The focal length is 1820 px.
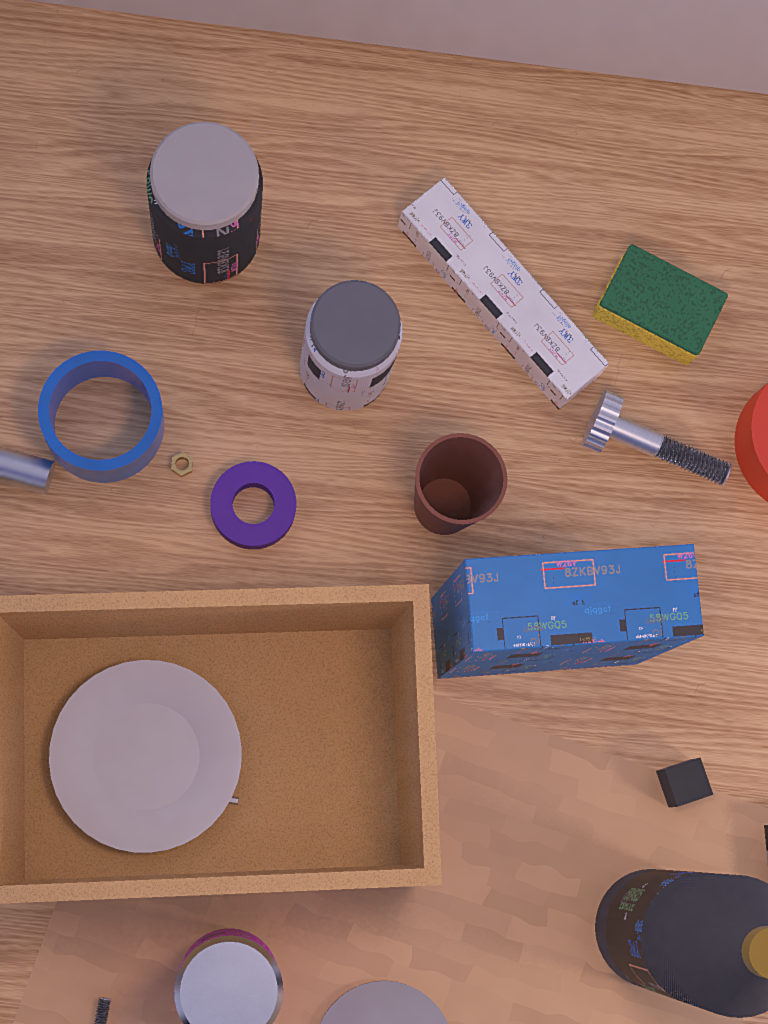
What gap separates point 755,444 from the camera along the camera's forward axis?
1399mm

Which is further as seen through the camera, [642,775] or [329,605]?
[642,775]

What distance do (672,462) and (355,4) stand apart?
1.421ft

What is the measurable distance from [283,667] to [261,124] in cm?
43.7

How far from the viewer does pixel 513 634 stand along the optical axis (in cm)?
119.8

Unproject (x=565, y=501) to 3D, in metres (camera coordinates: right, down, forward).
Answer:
(0.142, -0.008, 1.428)

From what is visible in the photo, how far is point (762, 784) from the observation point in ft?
4.60

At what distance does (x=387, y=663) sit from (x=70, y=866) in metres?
0.28

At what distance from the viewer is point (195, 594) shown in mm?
1219

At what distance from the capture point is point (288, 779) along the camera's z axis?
1368 millimetres

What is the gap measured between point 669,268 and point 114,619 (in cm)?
51.7

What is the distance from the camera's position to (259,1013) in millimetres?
1232

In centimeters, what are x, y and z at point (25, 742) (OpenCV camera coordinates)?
(-26.7, 17.2, 135.6)

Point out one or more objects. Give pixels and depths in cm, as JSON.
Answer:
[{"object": "jar", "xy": [205, 202], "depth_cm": 130.2}]

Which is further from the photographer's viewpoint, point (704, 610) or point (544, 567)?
point (704, 610)

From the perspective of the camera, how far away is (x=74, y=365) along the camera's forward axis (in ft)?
4.48

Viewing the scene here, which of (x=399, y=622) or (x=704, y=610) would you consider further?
(x=704, y=610)

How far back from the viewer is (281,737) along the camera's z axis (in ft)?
4.50
